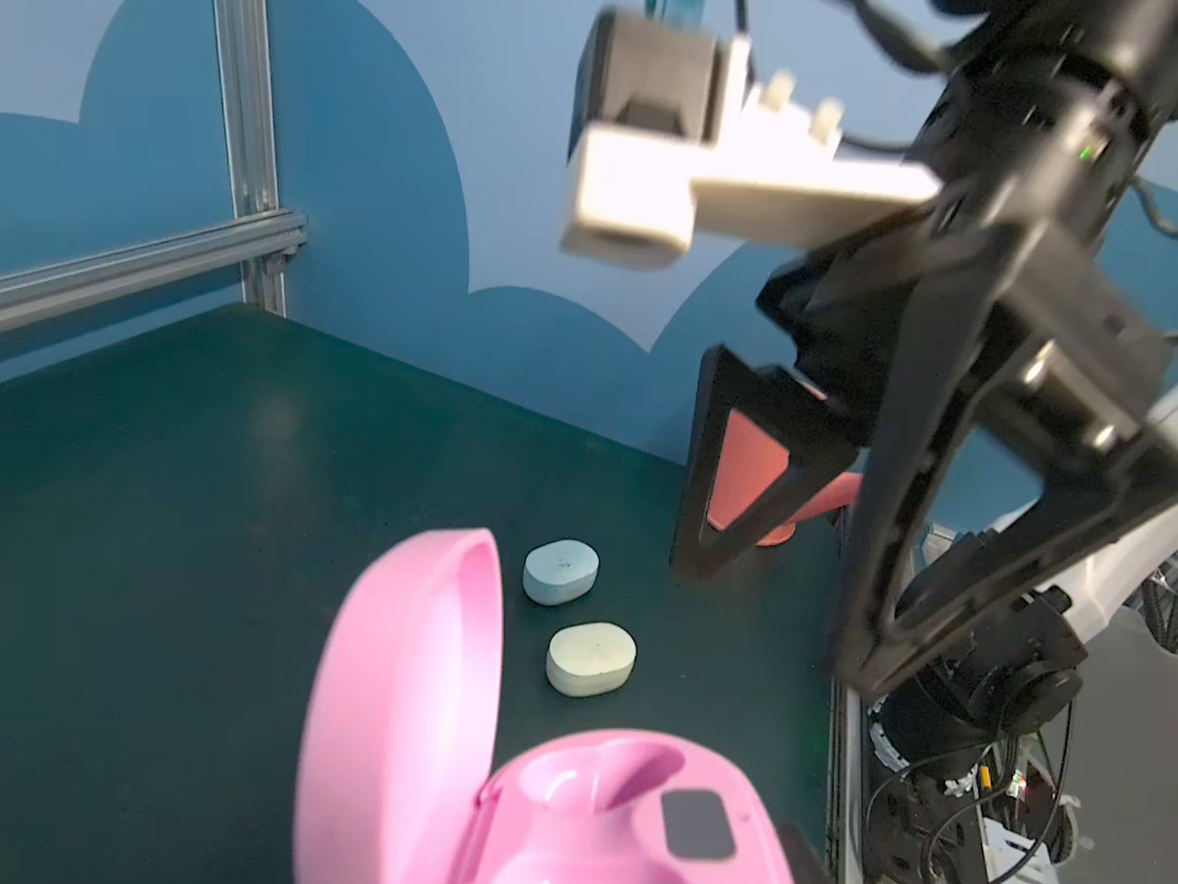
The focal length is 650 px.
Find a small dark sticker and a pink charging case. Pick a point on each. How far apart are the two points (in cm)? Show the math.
Small dark sticker: pixel (698, 832), depth ≈ 7.4 cm
Pink charging case: pixel (594, 881), depth ≈ 7.1 cm
Offset across the image ≈ 1.2 cm
Depth offset = 7.4 − 7.1 = 0.3 cm
Straight-line distance = √(offset across the image² + depth offset²) = √(1.2² + 0.3²) = 1.2 cm
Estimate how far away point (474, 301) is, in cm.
69.2
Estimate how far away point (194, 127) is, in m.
0.622
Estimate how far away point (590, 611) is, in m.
0.480
